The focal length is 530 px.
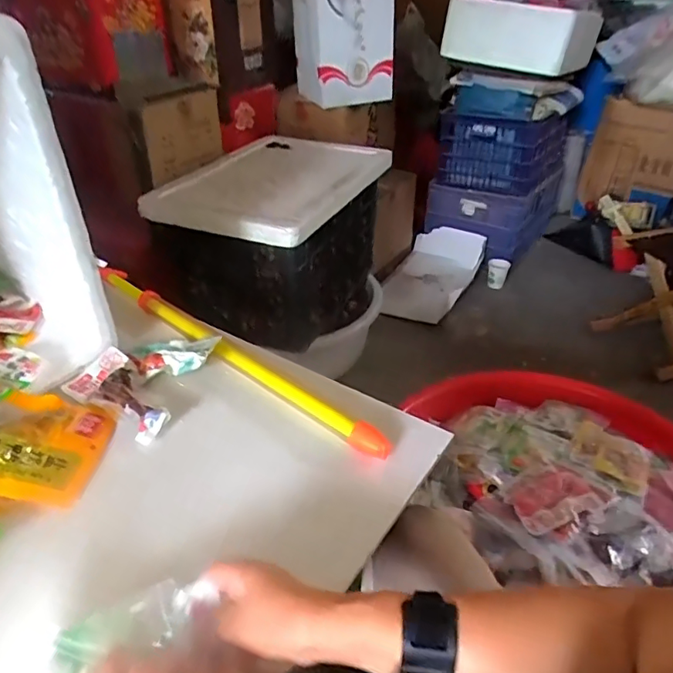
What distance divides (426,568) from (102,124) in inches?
44.80

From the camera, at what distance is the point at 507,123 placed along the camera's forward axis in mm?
1702

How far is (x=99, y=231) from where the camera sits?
135.9 centimetres

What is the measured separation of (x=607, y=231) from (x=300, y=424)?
189.4cm

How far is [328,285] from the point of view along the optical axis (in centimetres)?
117.0

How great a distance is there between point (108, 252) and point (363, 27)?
34.36 inches

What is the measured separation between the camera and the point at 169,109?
3.664ft

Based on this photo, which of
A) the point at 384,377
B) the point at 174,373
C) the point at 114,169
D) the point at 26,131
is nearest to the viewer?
the point at 26,131

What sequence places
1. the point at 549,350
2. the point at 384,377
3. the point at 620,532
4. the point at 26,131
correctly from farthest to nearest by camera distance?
1. the point at 549,350
2. the point at 384,377
3. the point at 620,532
4. the point at 26,131

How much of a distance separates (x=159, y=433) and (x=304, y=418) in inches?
6.37

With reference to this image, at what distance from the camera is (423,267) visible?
2.04 m

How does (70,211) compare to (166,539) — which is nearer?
(166,539)

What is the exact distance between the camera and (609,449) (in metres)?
0.94

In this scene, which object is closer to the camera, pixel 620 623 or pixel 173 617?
pixel 620 623

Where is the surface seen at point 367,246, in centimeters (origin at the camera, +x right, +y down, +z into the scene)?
(8.6, -24.9, 146.4)

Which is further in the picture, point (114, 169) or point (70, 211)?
point (114, 169)

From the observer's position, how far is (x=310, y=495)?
0.53 meters

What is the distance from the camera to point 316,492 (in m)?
0.53

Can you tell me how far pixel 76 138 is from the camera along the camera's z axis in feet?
3.96

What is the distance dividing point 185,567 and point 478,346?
4.145 ft

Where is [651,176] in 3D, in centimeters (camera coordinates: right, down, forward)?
(145.0, -73.8, 244.0)

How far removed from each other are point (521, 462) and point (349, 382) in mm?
554

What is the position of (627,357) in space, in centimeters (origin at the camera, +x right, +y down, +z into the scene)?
(87.6, 6.4, 159.6)
